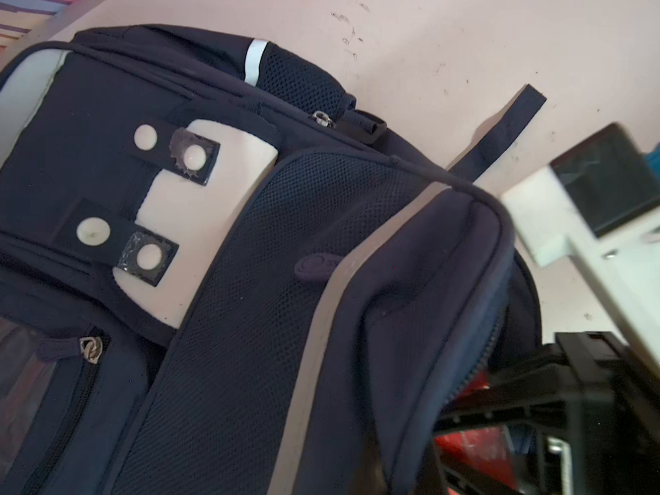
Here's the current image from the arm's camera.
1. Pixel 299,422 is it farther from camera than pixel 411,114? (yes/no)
no
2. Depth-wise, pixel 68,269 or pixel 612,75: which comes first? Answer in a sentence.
Of pixel 68,269 and pixel 612,75, the one in front from the camera's view is pixel 68,269.
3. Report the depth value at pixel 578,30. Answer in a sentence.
The distance from the camera to pixel 578,30 comes out to 31.6 cm.
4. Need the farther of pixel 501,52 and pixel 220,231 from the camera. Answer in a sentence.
Of pixel 501,52 and pixel 220,231, the more distant from the viewpoint is pixel 501,52.
